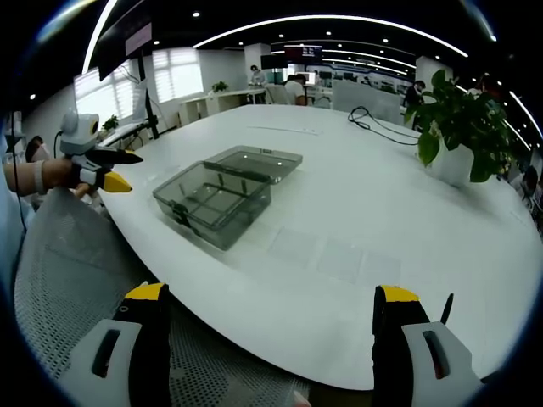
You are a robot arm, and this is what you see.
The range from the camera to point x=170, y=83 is 132.1in.
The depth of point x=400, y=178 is 12.7in.
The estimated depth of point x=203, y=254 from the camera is 8.2in.
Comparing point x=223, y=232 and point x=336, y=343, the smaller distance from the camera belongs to point x=336, y=343.
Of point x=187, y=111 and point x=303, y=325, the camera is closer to point x=303, y=325.
